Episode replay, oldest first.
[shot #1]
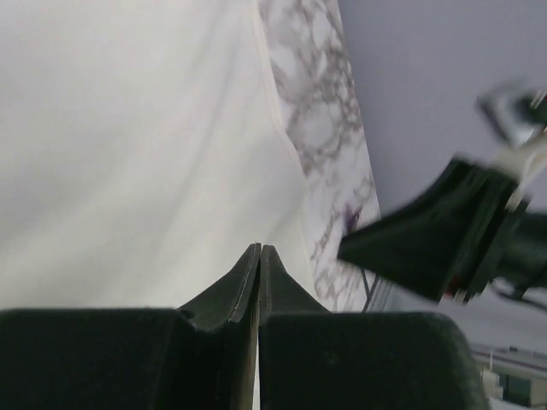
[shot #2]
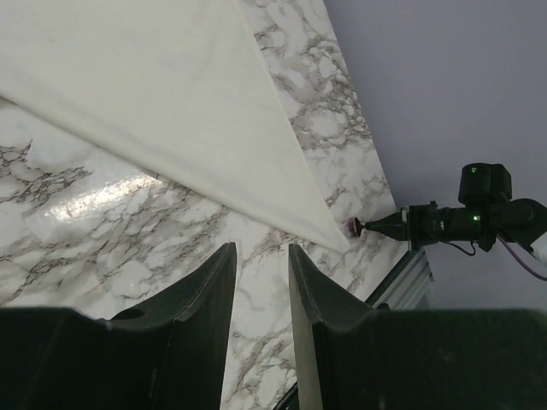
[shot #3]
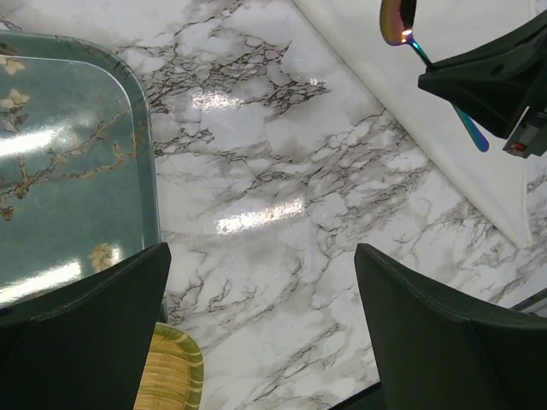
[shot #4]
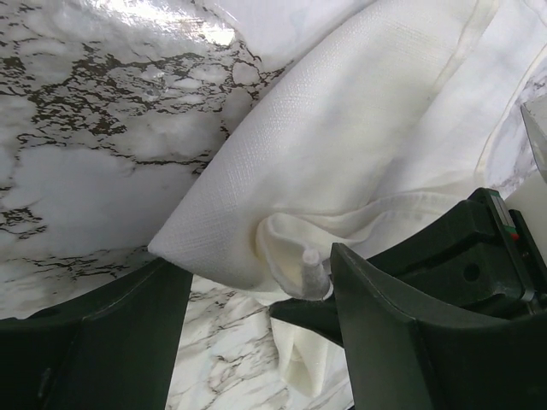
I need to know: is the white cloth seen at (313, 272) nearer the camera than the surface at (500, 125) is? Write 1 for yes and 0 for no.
1

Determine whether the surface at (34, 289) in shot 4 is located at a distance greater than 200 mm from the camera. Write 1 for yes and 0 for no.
0

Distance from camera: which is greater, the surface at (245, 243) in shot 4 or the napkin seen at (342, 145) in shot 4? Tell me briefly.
The napkin seen at (342, 145) in shot 4, I'd say.

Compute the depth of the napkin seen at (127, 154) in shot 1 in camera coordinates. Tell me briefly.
Close to 208 mm.

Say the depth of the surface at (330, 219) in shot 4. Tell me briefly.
Close to 194 mm.

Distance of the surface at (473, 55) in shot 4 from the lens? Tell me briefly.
The surface at (473, 55) in shot 4 sits about 220 mm away.

